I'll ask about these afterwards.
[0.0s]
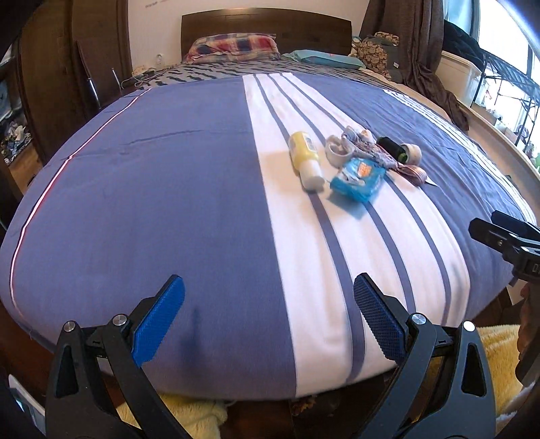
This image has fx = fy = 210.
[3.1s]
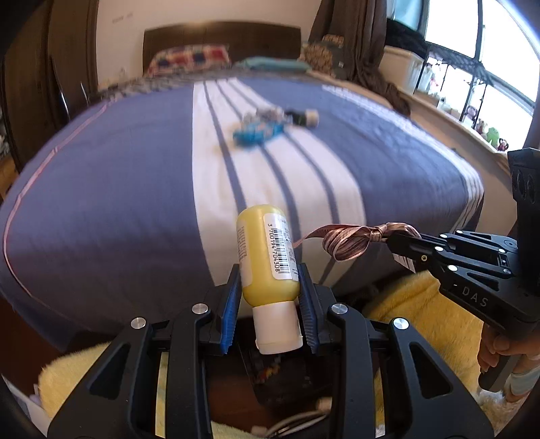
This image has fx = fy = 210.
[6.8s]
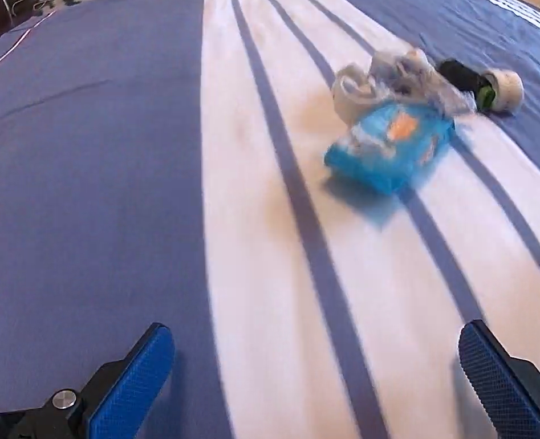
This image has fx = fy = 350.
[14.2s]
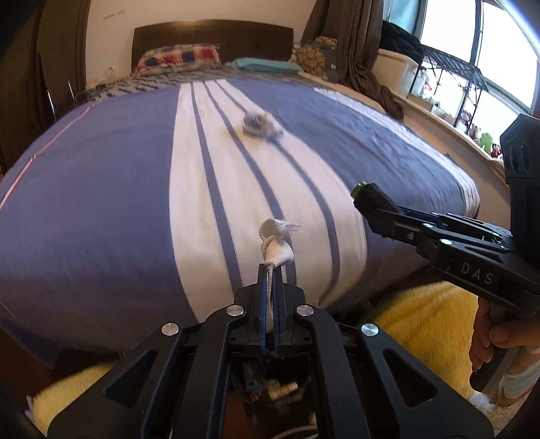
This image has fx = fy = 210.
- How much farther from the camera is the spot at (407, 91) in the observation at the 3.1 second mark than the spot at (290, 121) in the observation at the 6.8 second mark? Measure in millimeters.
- 800 mm
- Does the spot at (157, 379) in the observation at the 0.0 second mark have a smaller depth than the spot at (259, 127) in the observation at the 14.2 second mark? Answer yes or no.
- Yes
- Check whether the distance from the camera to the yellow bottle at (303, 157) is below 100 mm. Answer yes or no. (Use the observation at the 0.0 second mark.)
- No
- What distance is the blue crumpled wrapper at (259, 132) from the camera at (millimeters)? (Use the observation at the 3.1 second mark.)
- 291 mm
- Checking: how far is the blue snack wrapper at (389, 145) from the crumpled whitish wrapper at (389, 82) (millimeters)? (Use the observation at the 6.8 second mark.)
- 76 mm
